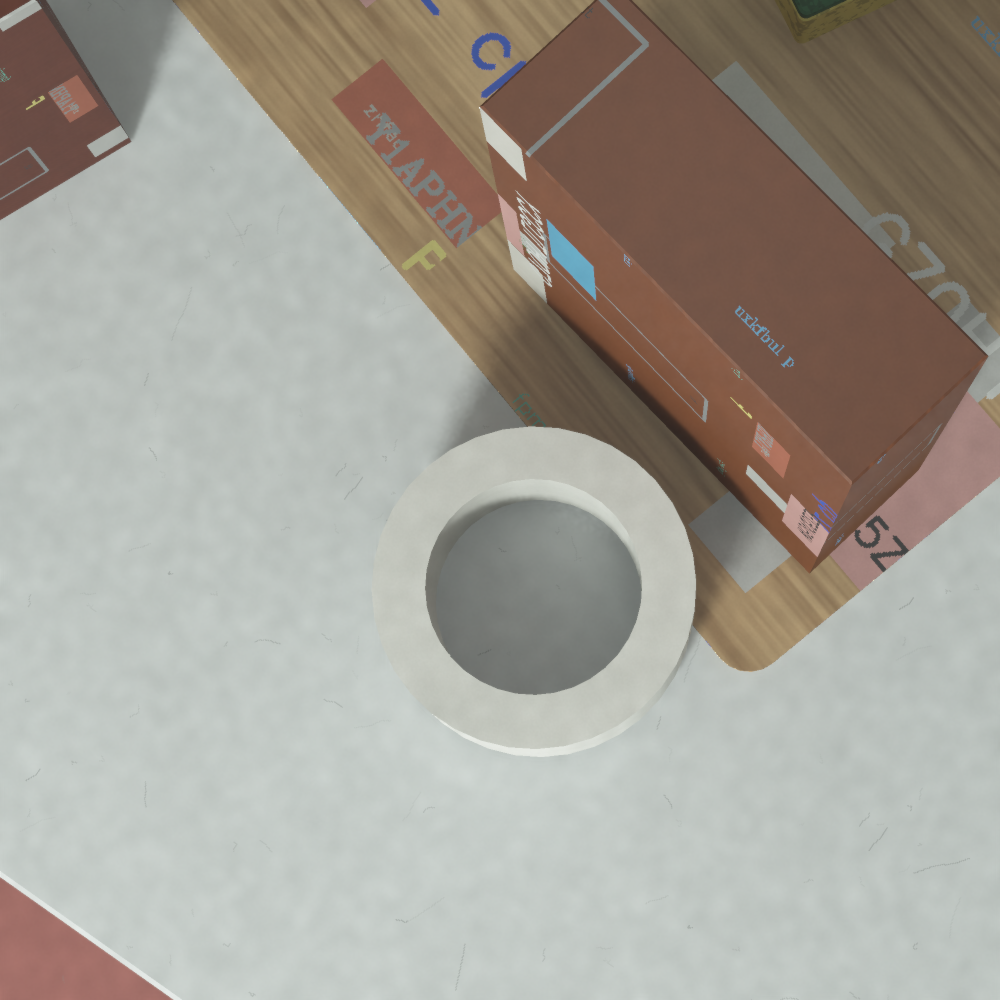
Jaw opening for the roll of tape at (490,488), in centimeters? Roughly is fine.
12 cm
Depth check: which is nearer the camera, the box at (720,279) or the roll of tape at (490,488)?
the box
